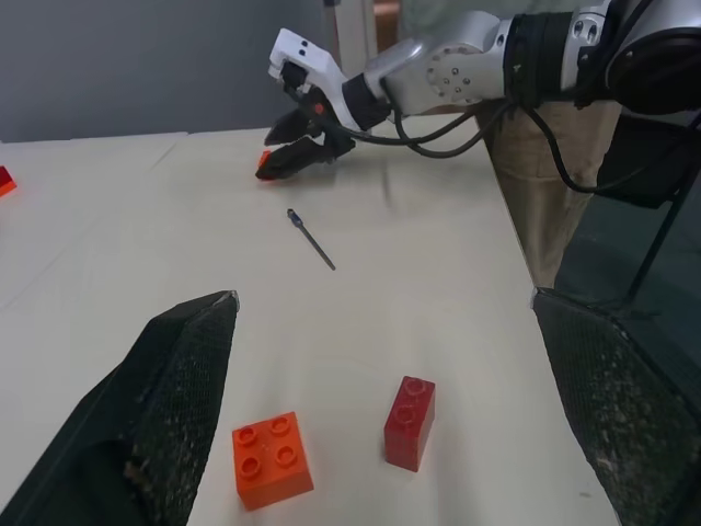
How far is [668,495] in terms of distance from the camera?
0.199ft

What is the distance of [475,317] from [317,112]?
0.744 feet

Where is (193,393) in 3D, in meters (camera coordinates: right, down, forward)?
(-0.027, 0.022, 0.074)

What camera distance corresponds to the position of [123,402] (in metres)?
0.060

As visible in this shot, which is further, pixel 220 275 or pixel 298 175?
pixel 298 175

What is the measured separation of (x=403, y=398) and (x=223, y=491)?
0.092 meters

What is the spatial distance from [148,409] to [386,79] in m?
0.351

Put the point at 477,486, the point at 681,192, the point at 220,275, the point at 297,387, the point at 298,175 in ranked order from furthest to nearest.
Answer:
the point at 681,192, the point at 298,175, the point at 220,275, the point at 297,387, the point at 477,486

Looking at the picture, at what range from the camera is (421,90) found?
35.7 centimetres

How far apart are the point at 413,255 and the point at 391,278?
3.1 centimetres

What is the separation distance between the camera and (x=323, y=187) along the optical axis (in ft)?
1.389

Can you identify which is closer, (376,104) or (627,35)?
(627,35)

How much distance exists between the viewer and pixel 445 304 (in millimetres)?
278

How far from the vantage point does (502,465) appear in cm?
19.3

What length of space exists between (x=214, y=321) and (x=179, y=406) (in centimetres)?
2.1

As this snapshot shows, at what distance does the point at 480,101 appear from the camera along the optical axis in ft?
1.163

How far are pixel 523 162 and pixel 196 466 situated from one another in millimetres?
736

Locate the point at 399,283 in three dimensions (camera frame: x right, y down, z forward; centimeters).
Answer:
(3.3, 1.3, 30.1)

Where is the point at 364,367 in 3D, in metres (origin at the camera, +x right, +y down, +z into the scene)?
(0.007, 0.058, 0.243)

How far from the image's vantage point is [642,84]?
27.3 centimetres

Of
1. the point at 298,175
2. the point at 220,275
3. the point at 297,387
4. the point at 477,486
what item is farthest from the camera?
the point at 298,175

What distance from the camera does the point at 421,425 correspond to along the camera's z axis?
0.597 feet

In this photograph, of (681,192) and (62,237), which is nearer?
(62,237)
